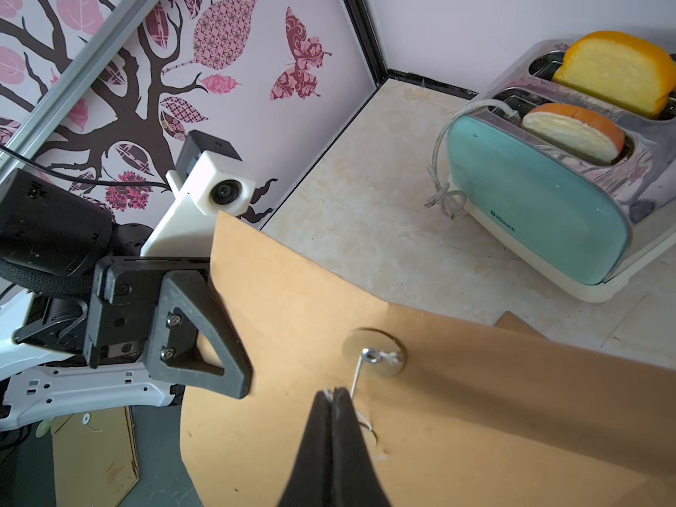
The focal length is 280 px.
**Question:** If this camera image were flipped horizontally twice, which side of the round paper disc @ (373, 353) would the teal toaster @ (548, 206) be on: left or right?
**Answer:** Right

**Question:** Someone behind the camera has a finger on the round paper disc @ (373, 353). Should I tell them to slide it right or left to reach the teal toaster @ (548, 206)?
**Answer:** Right

**Question:** By the rule that equal-sized things look smaller with distance, which of two equal-sized objects at these positions would seem smallest, the round paper disc @ (373, 353) or the teal toaster @ (548, 206)?
**Answer:** The teal toaster

